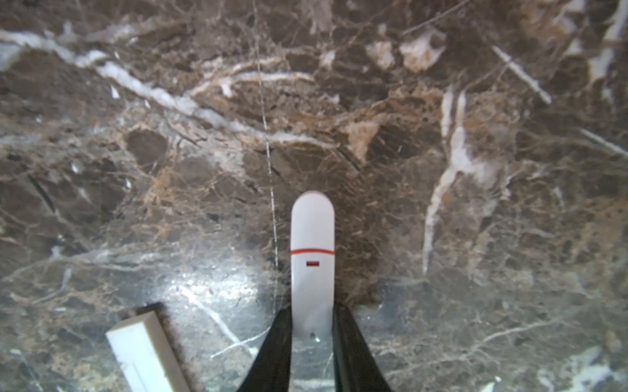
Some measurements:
TCP aim correction toward the rounded white usb drive at (312, 256) ... 0.1 cm to the left, then 2.8 cm up
the rounded white usb drive at (312, 256) depth ... 8.7 cm
